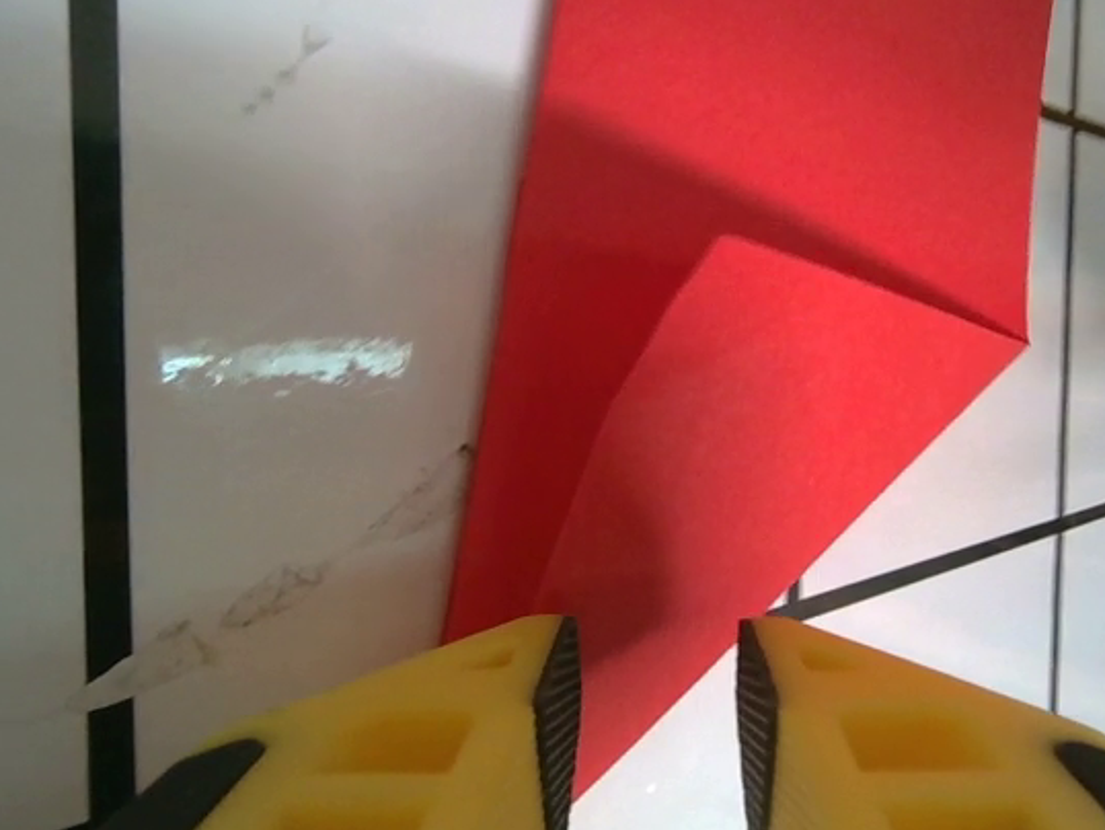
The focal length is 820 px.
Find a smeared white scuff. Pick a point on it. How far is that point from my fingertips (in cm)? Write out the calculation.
Where the fingertips would meet: pixel (659, 654), depth ~ 9.4 cm
Smeared white scuff: pixel (319, 362), depth ~ 9.0 cm
Forward = object depth - fingertip depth = 9.0 - 9.4 = -0.4 cm
Right of the fingertips ~ -3.8 cm
Down from the fingertips ~ -3.4 cm
Total distance = sqrt(forward**2 + right**2 + down**2) = sqrt((-0.4)**2 + (-3.8)**2 + (-3.4)**2) = 5.1 cm
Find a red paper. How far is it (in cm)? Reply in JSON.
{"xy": [767, 179], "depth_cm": 12.7}
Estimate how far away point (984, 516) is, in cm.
18.0
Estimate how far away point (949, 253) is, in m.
0.156
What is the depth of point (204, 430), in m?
0.083
